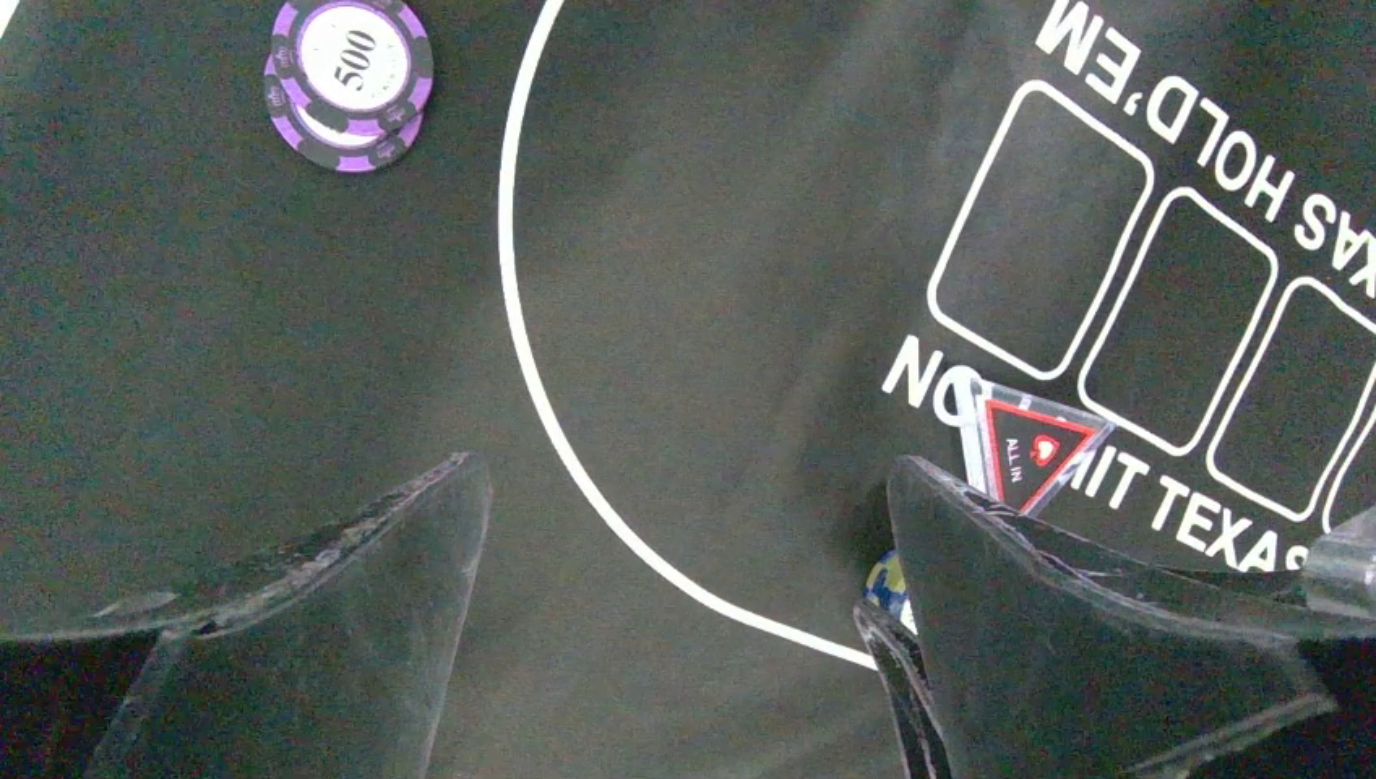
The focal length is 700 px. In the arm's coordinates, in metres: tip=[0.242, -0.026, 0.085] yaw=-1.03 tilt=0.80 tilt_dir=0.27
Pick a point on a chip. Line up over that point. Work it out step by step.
Chip: pixel (351, 44)
Where the gripper would land: (619, 418)
Gap right in the image: about -0.073 m
Gap up in the image: about 0.106 m
Image right, in the arm's axes = (cos(yaw), sin(yaw)) = (cos(-1.03), sin(-1.03)) = (0.515, -0.857)
Image up, in the arm's axes = (-sin(yaw), cos(yaw)) = (0.857, 0.515)
Move = gap right * image right + gap up * image up = -0.073 * (0.515, -0.857) + 0.106 * (0.857, 0.515) = (0.053, 0.117) m
New position = tip + move = (0.242, -0.026) + (0.053, 0.117) = (0.295, 0.091) m
Distance to move = sqrt(0.053^2 + 0.117^2) = 0.128 m
Lined up to begin with (within 0.02 m)? 0.128 >= 0.02, so no
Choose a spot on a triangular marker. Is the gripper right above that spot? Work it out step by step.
Triangular marker: pixel (1039, 437)
Where the gripper would land: (619, 418)
Gap right in the image: about 0.156 m
Gap up in the image: about -0.013 m
Image right, in the arm's axes = (cos(yaw), sin(yaw)) = (cos(-1.03), sin(-1.03)) = (0.515, -0.857)
Image up, in the arm's axes = (-sin(yaw), cos(yaw)) = (0.857, 0.515)
Move = gap right * image right + gap up * image up = 0.156 * (0.515, -0.857) + (-0.013) * (0.857, 0.515) = (0.069, -0.140) m
New position = tip + move = (0.242, -0.026) + (0.069, -0.140) = (0.311, -0.166) m
Distance to move = sqrt(0.069^2 + (-0.140)^2) = 0.156 m
Lined up (within 0.02 m)? 0.156 >= 0.02, so no
